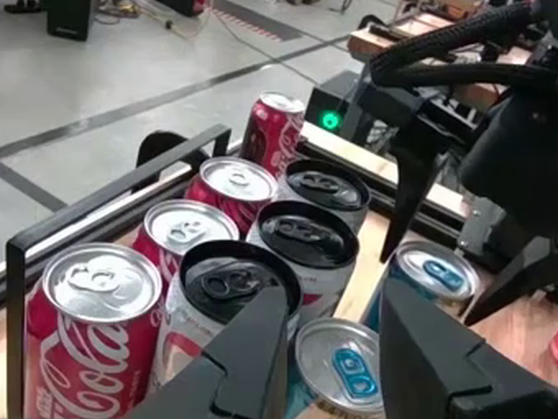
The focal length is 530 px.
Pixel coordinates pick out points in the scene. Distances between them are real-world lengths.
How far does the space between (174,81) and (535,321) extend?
298.7cm

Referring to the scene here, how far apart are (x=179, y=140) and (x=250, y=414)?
618 mm

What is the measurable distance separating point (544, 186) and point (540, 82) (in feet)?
0.169

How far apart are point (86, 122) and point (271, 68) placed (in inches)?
71.70

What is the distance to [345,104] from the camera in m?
2.291

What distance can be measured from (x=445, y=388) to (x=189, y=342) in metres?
0.157

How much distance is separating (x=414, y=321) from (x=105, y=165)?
235.8 centimetres

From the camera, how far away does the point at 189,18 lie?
4519 mm

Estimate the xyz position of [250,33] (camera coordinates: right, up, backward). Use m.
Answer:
(-0.249, 1.512, -4.602)

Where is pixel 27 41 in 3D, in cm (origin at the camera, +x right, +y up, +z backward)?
(-152.9, 101.5, -319.3)

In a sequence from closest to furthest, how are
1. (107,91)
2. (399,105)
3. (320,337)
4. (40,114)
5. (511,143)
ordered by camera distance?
(511,143) < (320,337) < (399,105) < (40,114) < (107,91)

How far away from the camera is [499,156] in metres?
0.217

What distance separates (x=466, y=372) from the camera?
6.7 cm

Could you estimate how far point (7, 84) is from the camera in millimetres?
2678

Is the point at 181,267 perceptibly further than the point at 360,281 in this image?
No

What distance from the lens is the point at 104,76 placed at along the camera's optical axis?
121.72 inches

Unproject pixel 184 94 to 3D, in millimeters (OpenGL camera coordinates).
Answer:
(-563, 683, -3170)

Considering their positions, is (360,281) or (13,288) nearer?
(13,288)

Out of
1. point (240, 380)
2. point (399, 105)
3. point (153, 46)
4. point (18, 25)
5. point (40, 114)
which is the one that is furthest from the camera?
point (153, 46)

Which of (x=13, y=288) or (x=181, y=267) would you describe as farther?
(x=13, y=288)

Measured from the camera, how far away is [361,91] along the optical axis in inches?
11.18

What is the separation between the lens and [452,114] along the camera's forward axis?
286mm

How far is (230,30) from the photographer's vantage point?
4561 millimetres
